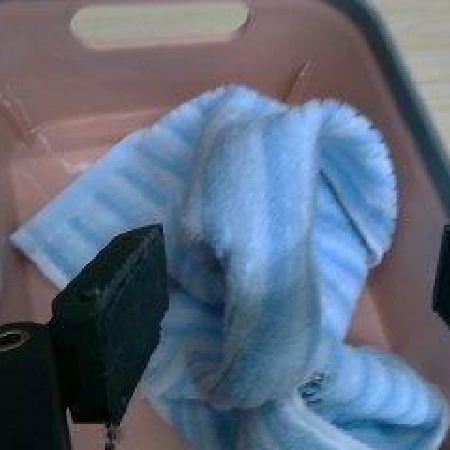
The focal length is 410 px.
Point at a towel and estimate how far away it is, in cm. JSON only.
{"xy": [259, 175], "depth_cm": 12.7}
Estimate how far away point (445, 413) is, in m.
0.184
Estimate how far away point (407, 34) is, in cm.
33.2
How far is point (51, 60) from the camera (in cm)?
18.9
